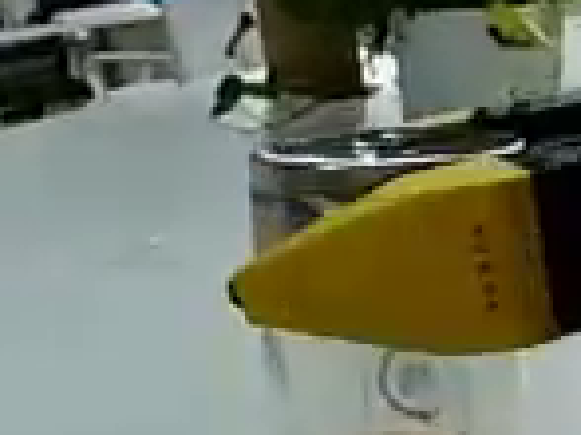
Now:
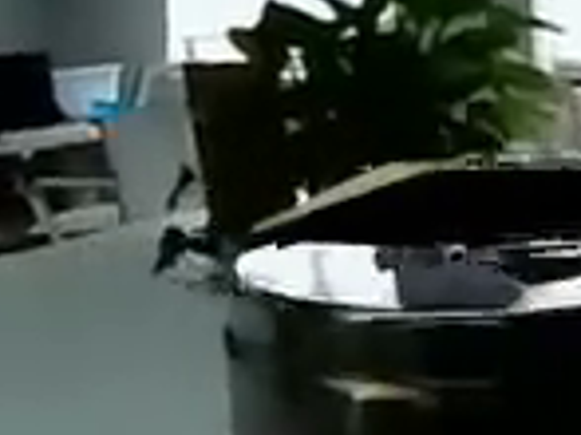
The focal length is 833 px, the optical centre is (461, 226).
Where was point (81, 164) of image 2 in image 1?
[137, 40]
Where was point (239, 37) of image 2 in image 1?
out of view
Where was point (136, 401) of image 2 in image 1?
[186, 234]
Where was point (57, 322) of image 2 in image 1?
[108, 168]
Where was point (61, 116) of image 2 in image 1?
out of view
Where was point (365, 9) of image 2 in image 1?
out of view
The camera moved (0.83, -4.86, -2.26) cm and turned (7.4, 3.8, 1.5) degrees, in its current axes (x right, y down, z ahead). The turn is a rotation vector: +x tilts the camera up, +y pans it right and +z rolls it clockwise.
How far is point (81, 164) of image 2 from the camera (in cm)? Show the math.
Same point in image 1: (137, 40)
Lens distortion: too large to triangulate
Estimated depth ≈ 314.7 cm
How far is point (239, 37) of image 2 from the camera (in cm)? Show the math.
Same point in image 1: out of view, so can't triangulate
Estimated depth ≈ 97.0 cm
